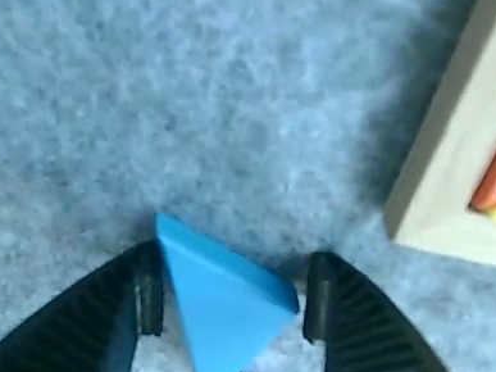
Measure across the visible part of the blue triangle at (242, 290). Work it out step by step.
Real span ~ 2.2 cm
Edges: (178, 308), (287, 278)
Span in pixels = sqrt((287 - 178)**2 + (308 - 278)**2) = 113 px
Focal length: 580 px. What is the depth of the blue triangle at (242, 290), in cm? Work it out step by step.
Distance = focal length * real span / span in pixels = 580 * 2.2 / 113 = 11.3 cm
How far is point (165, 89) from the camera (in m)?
0.096
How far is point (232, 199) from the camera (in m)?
0.106
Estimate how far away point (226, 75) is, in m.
0.094
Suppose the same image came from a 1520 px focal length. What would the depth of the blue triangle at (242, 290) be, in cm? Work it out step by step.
Distance = focal length * real span / span in pixels = 1520 * 2.2 / 113 = 29.6 cm
